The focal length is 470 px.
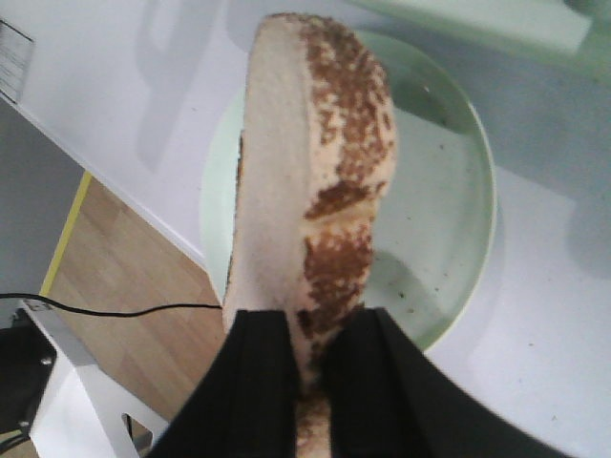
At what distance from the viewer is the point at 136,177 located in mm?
387

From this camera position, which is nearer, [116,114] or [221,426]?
[221,426]

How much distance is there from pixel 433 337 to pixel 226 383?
0.15 meters

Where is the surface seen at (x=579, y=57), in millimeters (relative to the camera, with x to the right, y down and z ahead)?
(94, -54, 161)

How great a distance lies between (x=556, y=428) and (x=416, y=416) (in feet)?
0.56

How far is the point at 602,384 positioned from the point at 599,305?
1.29 inches

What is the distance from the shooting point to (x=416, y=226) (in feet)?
0.80

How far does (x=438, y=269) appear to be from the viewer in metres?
0.23

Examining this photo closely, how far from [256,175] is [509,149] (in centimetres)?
14.0

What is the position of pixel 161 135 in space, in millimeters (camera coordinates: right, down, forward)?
(-111, -65, 372)

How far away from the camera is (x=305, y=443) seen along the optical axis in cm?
12.0

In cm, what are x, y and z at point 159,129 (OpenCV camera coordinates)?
(-11.3, -7.0, 37.4)

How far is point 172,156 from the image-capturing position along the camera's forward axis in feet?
1.20

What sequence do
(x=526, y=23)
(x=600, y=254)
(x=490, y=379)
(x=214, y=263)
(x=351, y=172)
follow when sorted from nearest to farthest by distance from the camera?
1. (x=351, y=172)
2. (x=526, y=23)
3. (x=600, y=254)
4. (x=490, y=379)
5. (x=214, y=263)

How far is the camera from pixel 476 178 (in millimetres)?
222

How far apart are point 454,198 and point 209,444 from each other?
187mm

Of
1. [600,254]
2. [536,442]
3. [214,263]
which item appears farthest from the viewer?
[214,263]

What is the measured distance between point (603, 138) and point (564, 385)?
10.8 cm

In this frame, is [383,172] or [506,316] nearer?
[383,172]

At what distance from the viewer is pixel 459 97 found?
0.22 metres

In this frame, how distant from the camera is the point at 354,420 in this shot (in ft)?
0.28

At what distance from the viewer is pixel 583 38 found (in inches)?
6.26

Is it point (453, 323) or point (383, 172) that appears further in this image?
point (453, 323)
